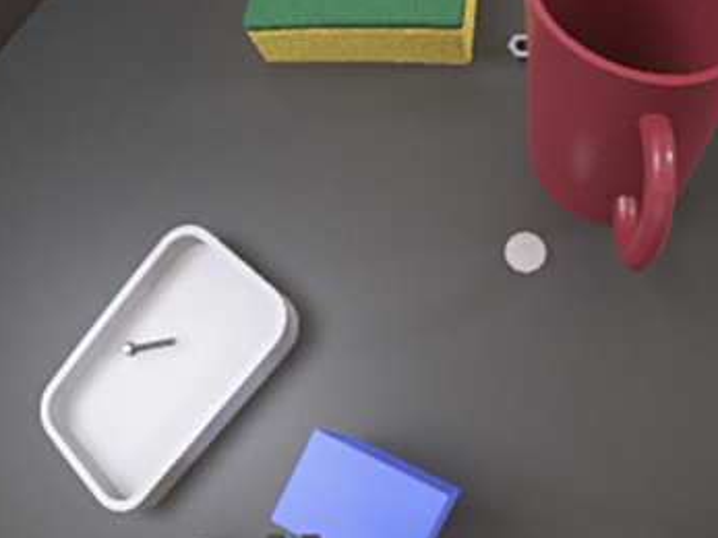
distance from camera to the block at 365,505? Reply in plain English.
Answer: Maybe 20.4 cm.
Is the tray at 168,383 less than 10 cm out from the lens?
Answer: No.
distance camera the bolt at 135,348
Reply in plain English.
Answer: 29.7 cm, roughly.
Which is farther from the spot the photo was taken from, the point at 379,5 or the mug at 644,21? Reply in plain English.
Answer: I think the point at 379,5.
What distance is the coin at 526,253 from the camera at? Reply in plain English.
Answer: I'd estimate 27.3 cm.
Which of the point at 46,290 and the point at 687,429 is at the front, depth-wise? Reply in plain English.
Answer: The closer one is the point at 687,429.
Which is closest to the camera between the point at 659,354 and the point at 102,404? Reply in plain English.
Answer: The point at 659,354 is closest.
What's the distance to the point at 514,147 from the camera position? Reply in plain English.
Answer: The camera is 29.1 cm from the point at 514,147.
